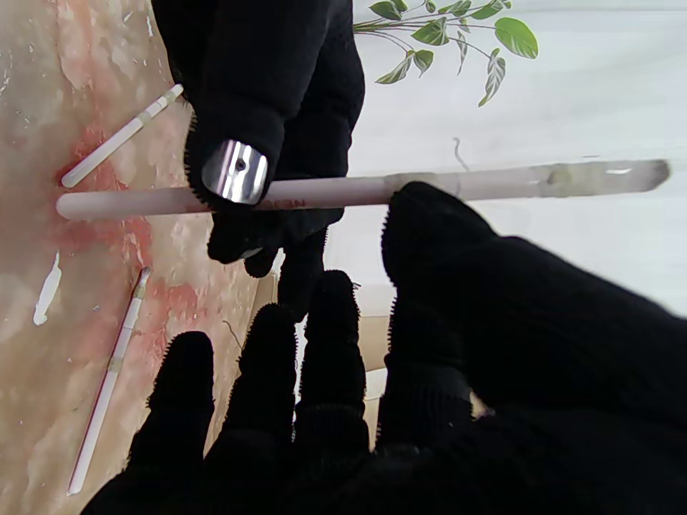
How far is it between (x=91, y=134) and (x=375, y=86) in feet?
2.161

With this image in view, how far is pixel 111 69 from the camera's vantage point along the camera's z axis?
0.878 ft

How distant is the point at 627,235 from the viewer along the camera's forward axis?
65.4 cm

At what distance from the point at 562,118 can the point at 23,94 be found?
84.0 centimetres

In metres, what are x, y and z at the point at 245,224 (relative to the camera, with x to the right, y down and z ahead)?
(-0.035, -0.012, 0.138)

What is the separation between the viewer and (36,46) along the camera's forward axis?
0.689 feet

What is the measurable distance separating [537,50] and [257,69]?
94.7 cm

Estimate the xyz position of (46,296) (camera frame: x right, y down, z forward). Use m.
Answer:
(-0.183, 0.024, 0.234)

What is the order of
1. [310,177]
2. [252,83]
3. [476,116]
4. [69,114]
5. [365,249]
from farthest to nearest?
[476,116], [365,249], [69,114], [310,177], [252,83]

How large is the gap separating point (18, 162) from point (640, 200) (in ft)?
2.739

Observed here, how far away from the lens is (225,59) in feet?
0.310

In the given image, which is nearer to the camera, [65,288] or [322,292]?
[322,292]

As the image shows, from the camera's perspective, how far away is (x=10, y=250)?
0.207m

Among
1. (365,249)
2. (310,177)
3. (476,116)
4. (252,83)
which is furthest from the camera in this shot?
(476,116)

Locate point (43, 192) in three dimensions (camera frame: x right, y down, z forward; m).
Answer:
(-0.178, -0.038, 0.224)

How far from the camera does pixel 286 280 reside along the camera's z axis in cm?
20.2

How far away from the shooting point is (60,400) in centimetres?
25.2

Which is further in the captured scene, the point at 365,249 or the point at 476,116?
the point at 476,116

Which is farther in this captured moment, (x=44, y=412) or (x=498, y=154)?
(x=498, y=154)

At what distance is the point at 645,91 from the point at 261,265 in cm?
90.3

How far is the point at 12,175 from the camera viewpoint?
0.204 m

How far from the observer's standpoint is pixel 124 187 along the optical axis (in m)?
0.292
